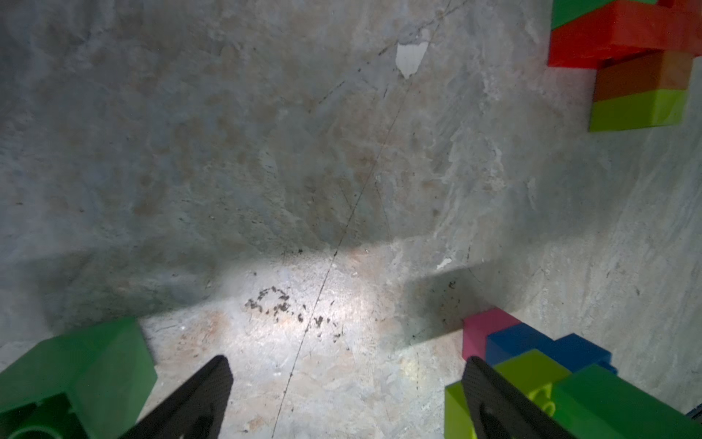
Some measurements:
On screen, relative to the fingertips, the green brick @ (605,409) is lower.
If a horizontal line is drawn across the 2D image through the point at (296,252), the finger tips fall below it.
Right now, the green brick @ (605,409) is 4.7 inches from the gripper tips.
